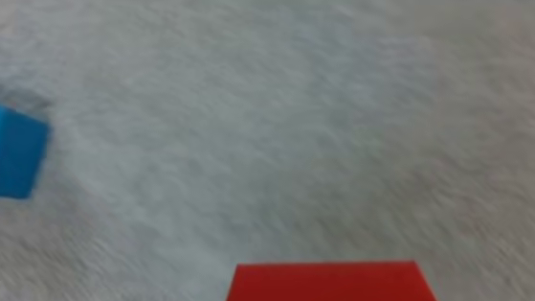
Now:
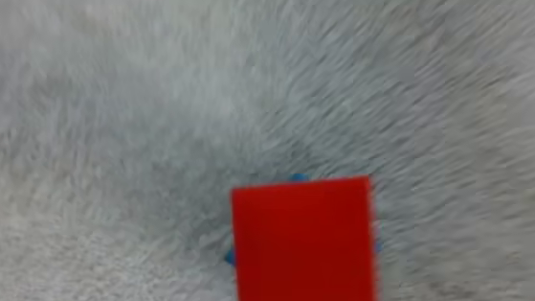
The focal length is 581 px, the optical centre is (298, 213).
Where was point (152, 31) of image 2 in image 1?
out of view
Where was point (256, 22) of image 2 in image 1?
out of view
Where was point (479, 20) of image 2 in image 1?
out of view
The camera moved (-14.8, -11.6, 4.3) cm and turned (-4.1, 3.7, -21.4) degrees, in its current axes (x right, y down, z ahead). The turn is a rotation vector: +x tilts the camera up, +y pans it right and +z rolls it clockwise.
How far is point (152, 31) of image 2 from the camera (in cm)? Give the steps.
Same point in image 1: out of view, so can't triangulate
Depth by eye ~ 21.5 cm
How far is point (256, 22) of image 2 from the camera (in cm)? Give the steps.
Same point in image 1: out of view, so can't triangulate
Depth by eye ~ 21.4 cm
